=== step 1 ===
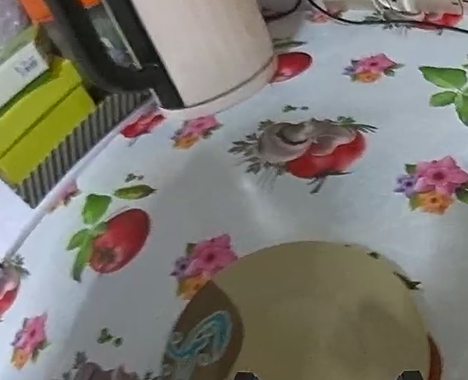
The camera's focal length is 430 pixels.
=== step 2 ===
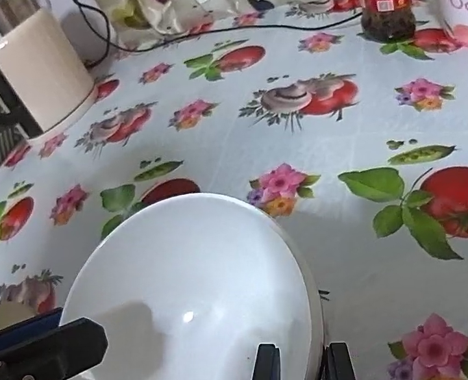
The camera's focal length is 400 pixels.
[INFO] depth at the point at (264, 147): 360 mm.
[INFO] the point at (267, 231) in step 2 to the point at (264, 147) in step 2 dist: 225 mm.
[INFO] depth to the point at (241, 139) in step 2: 379 mm.
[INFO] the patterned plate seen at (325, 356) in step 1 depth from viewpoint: 213 mm.
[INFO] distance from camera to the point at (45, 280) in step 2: 355 mm.
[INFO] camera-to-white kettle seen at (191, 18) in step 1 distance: 383 mm.
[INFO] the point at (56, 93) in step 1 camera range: 497 mm.
